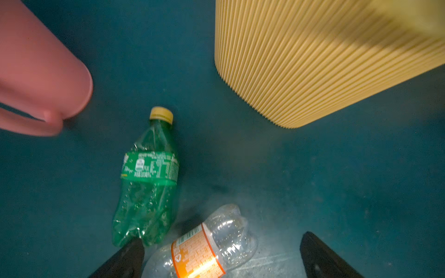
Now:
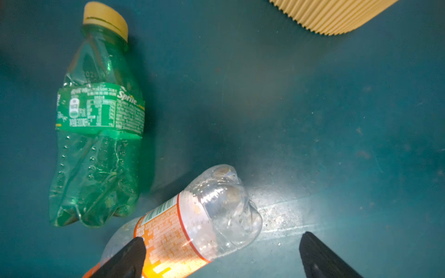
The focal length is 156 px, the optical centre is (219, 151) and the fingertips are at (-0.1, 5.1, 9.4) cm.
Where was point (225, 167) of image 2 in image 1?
[232, 205]
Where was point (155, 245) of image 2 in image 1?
[189, 258]
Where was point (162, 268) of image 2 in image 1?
[194, 275]
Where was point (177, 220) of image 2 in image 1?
[204, 240]
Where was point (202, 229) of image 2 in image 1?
[221, 245]
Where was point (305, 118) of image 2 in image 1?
[279, 175]
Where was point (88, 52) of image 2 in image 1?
[152, 133]
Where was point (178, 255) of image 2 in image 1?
[206, 265]
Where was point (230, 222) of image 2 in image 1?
[238, 242]
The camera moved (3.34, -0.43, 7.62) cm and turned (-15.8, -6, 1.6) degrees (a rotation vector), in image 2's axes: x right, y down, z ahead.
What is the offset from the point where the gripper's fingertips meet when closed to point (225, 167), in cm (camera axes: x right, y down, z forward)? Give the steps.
In image 1: (232, 205)
Lens distortion: small
Without the rotation = (232, 205) rotated by (15.8, 6, -1.6) degrees = (248, 160)
Parallax in x = 248 - 225 = 23 px
Pixels from centre = 248 - 219 = 29 px
Depth = (focal length · move right - pixels from centre · move ahead) / parallax = (156 · 3.34 - 29 · 7.62) / 23 = (521.04 - 220.98) / 23 = 300.06 / 23 = 13.0 cm
Right of the camera = (x - centre x) · depth / focal length = (225 - 219) · 13.0 / 156 = 0.5 cm
Down from the camera = (y - centre y) · depth / focal length = (167 - 151) · 13.0 / 156 = 1.3 cm
Offset = (right, down, depth) - fingertips = (0.5, 1.3, 13.0) - (-0.1, 5.1, 9.4) = (0.6, -3.8, 3.6) cm
Between the fingers? no
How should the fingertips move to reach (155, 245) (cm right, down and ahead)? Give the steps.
In image 1: (189, 258)
Lens distortion: small
Without the rotation = (189, 258) rotated by (15.8, 6, -1.6) degrees = (211, 203)
Parallax in x = 211 - 155 = 56 px
Pixels from centre = 211 - 219 = -8 px
Depth = (focal length · move right - pixels from centre · move ahead) / parallax = (156 · 3.34 - (-8) · 7.62) / 56 = (521.04 - (-60.96)) / 56 = 582 / 56 = 10.4 cm
Right of the camera ≈ -4.2 cm
Down from the camera ≈ 5.8 cm
Offset = (right, down, depth) - fingertips = (-4.2, 5.8, 10.4) - (-0.1, 5.1, 9.4) = (-4.1, 0.7, 1.0) cm
Between the fingers? maybe
